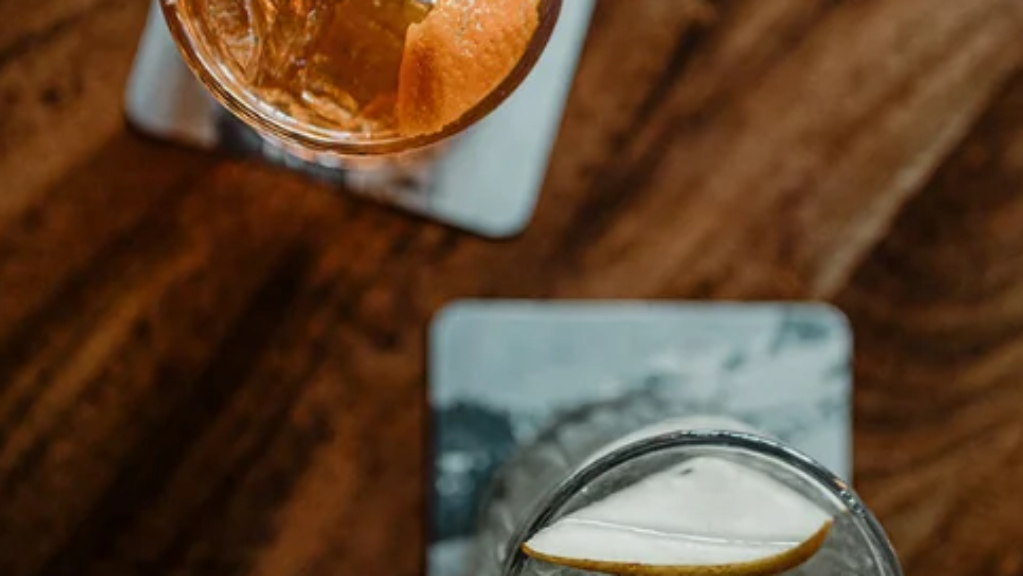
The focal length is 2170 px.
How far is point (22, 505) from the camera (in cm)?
49.9
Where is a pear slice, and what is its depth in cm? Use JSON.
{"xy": [689, 528], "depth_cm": 43.4}
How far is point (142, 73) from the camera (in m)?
0.496
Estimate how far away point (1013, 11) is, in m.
0.504
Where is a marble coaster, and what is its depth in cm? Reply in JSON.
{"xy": [486, 149], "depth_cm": 49.7}
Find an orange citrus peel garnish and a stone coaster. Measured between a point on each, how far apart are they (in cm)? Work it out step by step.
Orange citrus peel garnish: pixel (473, 28), depth ≈ 44.3 cm
Stone coaster: pixel (600, 403), depth ≈ 50.1 cm
Offset across the image ≈ 8.6 cm
Depth offset = 50.1 − 44.3 = 5.8 cm
Distance = √(offset across the image² + depth offset²) = √(8.6² + 5.8²) = 10.4 cm
